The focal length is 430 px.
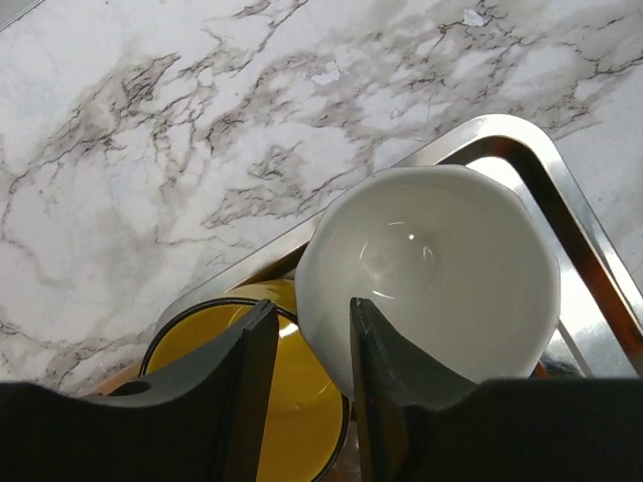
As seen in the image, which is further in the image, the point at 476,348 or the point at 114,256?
the point at 114,256

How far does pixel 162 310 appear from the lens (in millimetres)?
265

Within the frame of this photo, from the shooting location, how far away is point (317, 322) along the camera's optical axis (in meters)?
0.14

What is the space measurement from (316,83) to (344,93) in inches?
0.69

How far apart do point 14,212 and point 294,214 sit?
17.7cm

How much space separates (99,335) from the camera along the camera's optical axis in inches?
10.68

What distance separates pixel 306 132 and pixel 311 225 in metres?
0.06

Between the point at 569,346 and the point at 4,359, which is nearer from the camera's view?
the point at 569,346

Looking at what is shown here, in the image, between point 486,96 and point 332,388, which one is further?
point 486,96

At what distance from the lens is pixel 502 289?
0.14 metres

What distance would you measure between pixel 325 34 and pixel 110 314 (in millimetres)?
213

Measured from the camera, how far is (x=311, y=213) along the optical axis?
0.828ft

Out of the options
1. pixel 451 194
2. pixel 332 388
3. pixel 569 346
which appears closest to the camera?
pixel 451 194

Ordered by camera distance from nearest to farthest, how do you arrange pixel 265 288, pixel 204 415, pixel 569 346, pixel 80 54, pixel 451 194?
pixel 204 415 → pixel 451 194 → pixel 265 288 → pixel 569 346 → pixel 80 54

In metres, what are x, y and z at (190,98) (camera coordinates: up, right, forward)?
(0.084, -0.077, 0.258)

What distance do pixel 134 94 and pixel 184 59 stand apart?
3.7 cm

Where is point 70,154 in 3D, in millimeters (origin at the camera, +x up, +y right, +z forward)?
(53, -153, 268)

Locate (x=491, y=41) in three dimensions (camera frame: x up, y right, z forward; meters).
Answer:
(0.110, 0.094, 0.237)

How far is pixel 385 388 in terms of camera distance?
2.87 inches

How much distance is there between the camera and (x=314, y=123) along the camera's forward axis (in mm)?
250

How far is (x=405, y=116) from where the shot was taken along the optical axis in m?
0.24

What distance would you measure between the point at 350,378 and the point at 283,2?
214 millimetres

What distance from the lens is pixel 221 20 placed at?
0.25m
